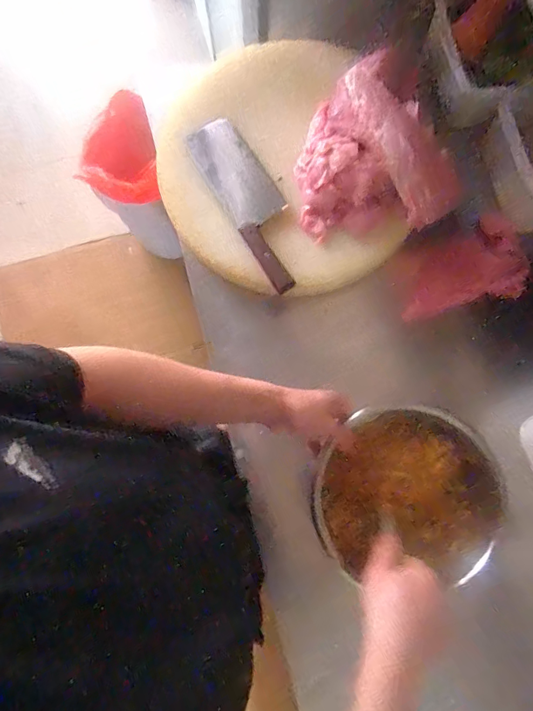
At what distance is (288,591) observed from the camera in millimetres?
554

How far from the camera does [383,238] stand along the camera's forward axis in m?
0.608

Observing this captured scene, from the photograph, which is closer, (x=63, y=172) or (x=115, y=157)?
(x=115, y=157)

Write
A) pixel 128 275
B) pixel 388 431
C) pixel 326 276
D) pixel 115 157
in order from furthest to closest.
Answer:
1. pixel 128 275
2. pixel 115 157
3. pixel 326 276
4. pixel 388 431

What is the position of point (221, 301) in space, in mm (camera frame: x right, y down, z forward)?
(-71, -86, 655)

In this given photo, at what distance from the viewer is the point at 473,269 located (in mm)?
636

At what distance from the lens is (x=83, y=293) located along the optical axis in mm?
1459

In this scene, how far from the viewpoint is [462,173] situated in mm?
593

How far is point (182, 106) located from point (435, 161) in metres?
0.403

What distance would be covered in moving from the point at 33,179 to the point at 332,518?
5.118ft

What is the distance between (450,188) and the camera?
591mm

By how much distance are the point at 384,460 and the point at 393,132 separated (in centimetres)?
44.2

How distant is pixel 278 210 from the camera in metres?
0.610

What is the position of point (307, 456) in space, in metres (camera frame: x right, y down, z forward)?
(0.061, 0.149, 0.607)

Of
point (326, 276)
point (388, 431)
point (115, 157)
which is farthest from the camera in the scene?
point (115, 157)

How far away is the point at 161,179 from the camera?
0.622 meters

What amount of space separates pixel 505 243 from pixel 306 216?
11.85 inches

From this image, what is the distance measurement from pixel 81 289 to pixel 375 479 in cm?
128.7

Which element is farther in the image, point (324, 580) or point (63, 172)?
point (63, 172)

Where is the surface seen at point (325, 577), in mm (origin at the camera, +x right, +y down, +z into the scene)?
(80, 301, 559)

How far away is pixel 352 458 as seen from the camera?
529 millimetres

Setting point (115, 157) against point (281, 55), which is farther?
point (115, 157)

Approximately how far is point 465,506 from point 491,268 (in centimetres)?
35.2
